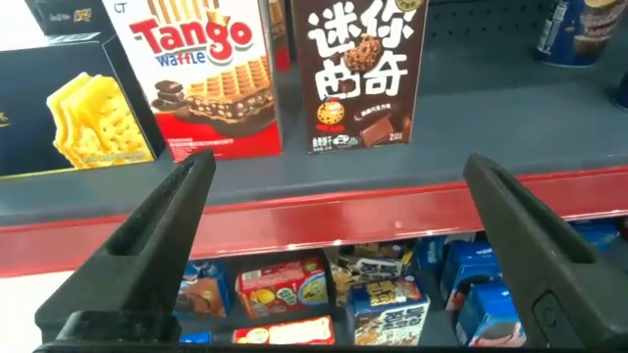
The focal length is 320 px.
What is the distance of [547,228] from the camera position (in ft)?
0.292

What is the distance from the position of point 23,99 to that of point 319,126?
0.234 m

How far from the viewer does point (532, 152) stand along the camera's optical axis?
0.274m

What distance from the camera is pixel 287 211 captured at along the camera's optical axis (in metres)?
0.250

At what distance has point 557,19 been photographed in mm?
380

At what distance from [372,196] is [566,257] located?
0.561 feet

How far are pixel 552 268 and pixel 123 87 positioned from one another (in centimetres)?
28.8

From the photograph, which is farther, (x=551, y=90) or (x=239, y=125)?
(x=551, y=90)

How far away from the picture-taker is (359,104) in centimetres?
26.1

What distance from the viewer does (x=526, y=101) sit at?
0.343 metres

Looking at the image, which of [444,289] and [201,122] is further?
[444,289]

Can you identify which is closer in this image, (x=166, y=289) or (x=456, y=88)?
(x=166, y=289)

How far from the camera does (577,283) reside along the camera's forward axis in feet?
0.236

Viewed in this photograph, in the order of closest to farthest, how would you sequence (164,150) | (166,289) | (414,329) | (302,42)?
1. (166,289)
2. (302,42)
3. (164,150)
4. (414,329)

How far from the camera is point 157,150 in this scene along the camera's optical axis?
301 millimetres

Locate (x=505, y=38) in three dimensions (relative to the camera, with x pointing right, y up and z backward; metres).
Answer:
(0.290, 0.215, -0.486)

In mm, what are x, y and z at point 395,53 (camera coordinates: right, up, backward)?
(60, 94, -238)

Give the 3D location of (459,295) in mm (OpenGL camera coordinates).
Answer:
(262, -207, -579)

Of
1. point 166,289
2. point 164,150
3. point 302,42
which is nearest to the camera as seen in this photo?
point 166,289

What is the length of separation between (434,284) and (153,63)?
0.633 metres

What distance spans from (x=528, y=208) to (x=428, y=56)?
0.414 metres

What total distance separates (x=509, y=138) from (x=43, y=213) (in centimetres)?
40.5

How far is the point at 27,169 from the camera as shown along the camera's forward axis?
29.5cm
